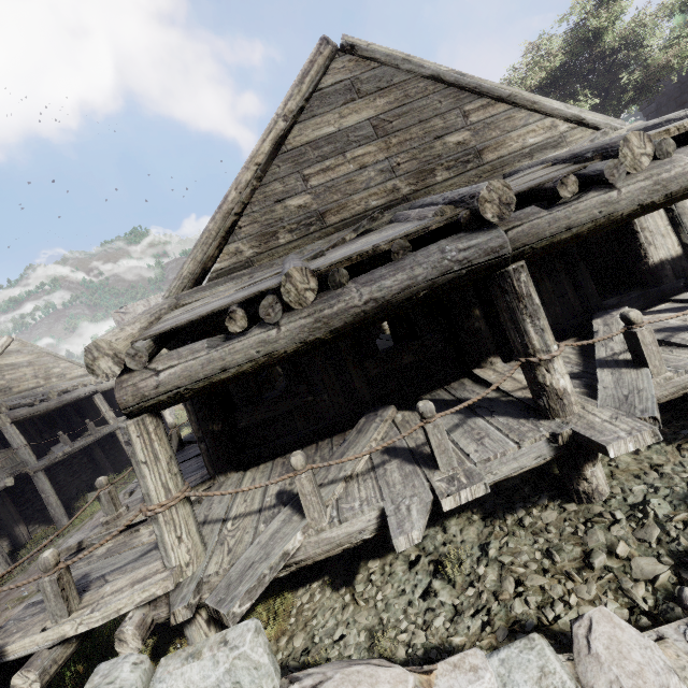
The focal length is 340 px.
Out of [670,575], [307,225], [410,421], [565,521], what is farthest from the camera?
[307,225]

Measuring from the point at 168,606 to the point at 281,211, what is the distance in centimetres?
569

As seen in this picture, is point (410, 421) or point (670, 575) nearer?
point (670, 575)

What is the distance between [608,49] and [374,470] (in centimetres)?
1900

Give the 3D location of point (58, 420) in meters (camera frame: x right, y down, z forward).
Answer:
(-14.53, 3.91, 17.52)

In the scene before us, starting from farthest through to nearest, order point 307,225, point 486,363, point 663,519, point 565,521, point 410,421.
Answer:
1. point 307,225
2. point 486,363
3. point 410,421
4. point 565,521
5. point 663,519

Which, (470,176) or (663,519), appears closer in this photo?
(663,519)

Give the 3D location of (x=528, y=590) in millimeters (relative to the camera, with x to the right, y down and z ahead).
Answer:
(1812, 2425, 3381)

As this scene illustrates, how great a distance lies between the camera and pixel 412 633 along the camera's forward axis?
3.60 m

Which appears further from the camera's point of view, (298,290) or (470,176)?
(470,176)

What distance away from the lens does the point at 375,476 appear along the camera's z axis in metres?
4.16

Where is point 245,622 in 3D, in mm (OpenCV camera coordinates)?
(-607, 1720, 2121)

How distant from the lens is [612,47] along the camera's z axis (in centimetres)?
1356

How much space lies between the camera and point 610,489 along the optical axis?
387cm

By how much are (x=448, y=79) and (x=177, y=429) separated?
9647 mm

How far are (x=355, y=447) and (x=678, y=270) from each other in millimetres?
6710

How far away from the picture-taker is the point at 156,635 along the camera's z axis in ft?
18.3

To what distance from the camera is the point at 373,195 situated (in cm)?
609

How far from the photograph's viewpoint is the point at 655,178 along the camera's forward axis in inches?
153

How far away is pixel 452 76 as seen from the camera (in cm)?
584

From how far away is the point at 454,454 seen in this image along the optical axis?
157 inches

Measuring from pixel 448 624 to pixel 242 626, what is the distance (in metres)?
2.45

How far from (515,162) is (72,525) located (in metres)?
18.1
